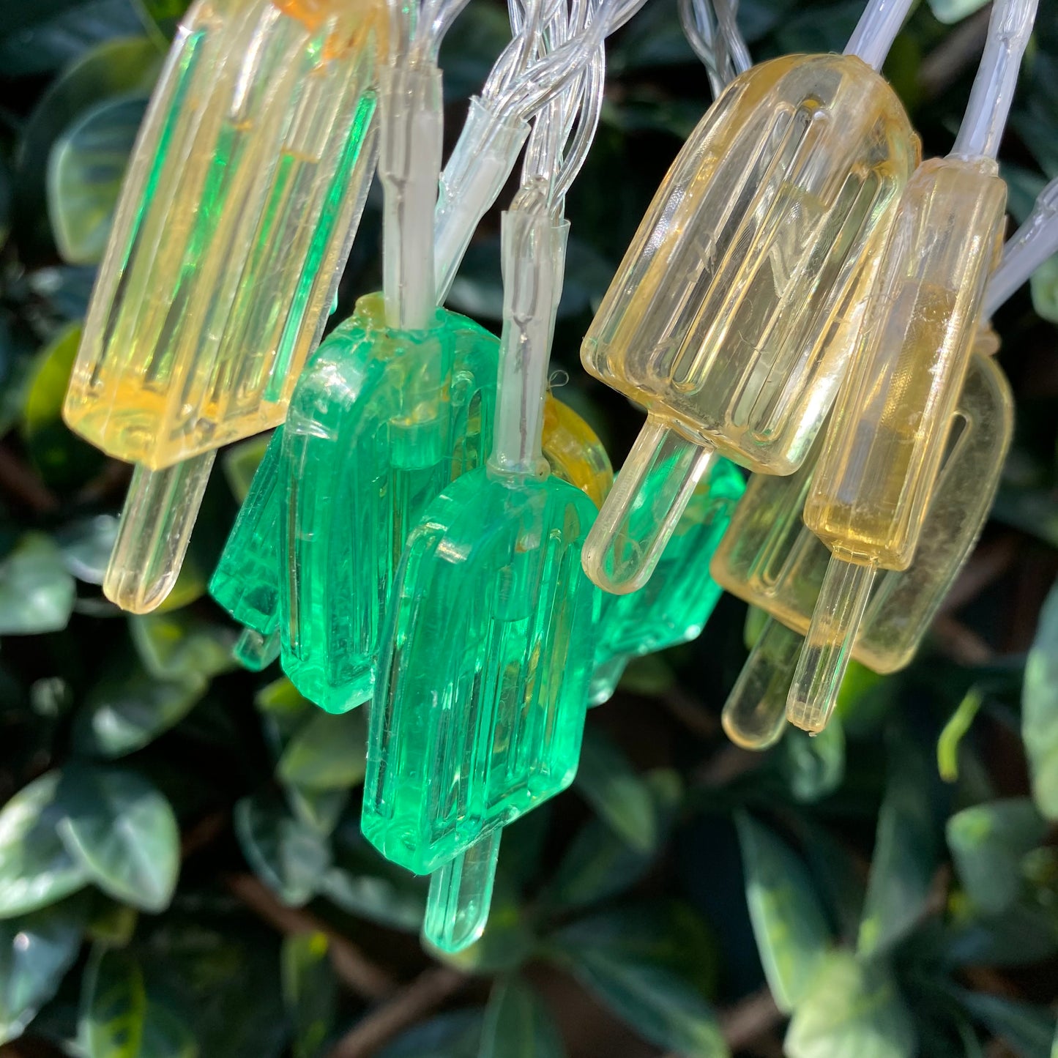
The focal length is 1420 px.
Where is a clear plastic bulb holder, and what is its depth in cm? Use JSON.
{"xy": [747, 288], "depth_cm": 13.3}
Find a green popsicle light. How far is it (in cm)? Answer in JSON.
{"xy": [489, 624], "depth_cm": 14.3}
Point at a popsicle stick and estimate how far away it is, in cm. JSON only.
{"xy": [643, 507], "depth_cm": 14.1}
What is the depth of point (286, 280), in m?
0.14
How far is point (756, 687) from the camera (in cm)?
16.6
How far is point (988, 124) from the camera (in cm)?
13.8
